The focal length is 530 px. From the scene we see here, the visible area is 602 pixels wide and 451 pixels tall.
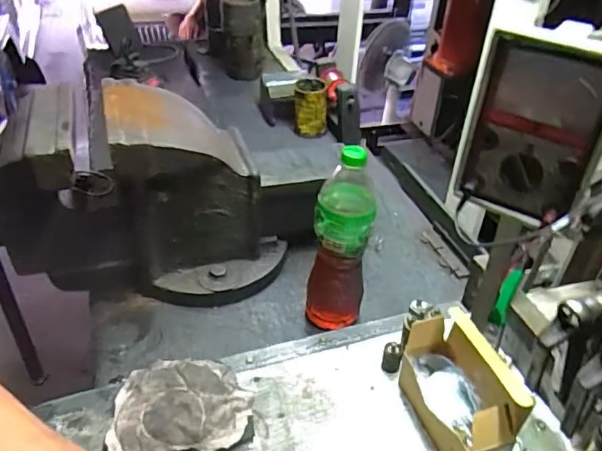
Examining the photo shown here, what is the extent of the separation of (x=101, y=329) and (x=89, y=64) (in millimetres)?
931

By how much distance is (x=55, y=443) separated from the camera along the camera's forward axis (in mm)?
348

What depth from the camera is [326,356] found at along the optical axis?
0.692 meters

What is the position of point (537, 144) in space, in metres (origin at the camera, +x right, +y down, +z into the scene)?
(0.224, -0.077, 0.501)

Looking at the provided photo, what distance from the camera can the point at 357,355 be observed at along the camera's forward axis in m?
0.696

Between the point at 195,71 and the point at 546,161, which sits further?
the point at 195,71

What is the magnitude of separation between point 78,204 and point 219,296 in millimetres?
231

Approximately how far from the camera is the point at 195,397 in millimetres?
611

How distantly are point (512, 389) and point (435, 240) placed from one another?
42.9 centimetres

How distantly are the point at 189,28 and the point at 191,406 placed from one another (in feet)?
7.675

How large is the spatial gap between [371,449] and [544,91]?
16.21 inches

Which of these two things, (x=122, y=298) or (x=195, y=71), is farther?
(x=195, y=71)

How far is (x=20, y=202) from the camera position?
694mm

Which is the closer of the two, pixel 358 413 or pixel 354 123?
pixel 358 413

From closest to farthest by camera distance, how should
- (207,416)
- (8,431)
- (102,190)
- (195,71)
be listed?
(8,431) → (207,416) → (102,190) → (195,71)

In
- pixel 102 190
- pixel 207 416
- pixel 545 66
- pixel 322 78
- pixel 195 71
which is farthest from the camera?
pixel 195 71

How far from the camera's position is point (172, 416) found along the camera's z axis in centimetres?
60.4

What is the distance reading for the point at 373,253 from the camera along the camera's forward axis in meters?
0.913

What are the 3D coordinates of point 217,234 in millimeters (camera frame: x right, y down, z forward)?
(-120, 14, 773)

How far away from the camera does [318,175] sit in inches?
32.01

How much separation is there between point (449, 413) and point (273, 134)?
83.9cm

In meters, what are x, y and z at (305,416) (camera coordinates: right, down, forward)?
(0.005, 0.222, 0.621)

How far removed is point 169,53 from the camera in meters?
1.491
